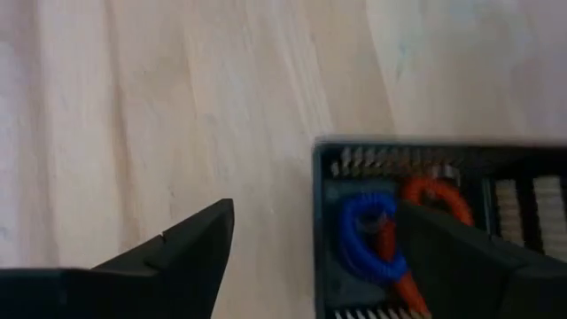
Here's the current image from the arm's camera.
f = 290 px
> What is the distance between the camera and pixel (446, 268)?
7.3 cm
> What is the distance between the camera and pixel (337, 97)?
20.6 cm
> What is the distance between the camera and pixel (101, 192)?
17.8 cm
> What is the distance between the camera and pixel (3, 128)?
18.0 cm
> What is the distance between the camera and pixel (104, 96)?
18.9 cm
> What is the distance between the camera and pixel (95, 175)?
17.9 cm
> What's the camera depth reading for pixel (4, 21)?
19.3 cm
